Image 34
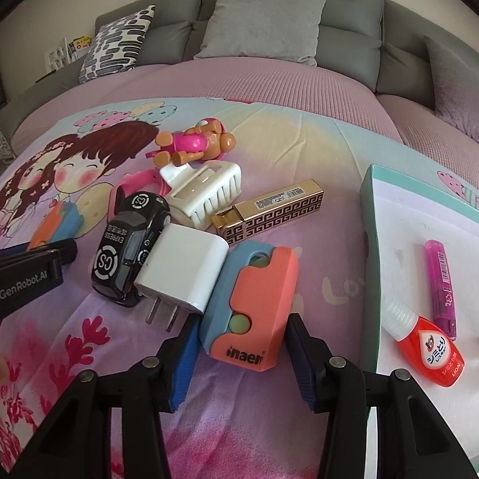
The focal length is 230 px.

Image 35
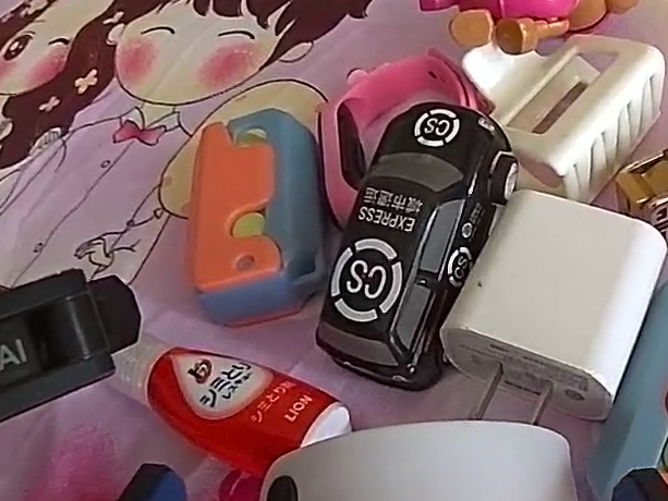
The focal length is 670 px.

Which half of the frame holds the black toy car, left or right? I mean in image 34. Left
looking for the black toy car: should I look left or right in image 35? Right
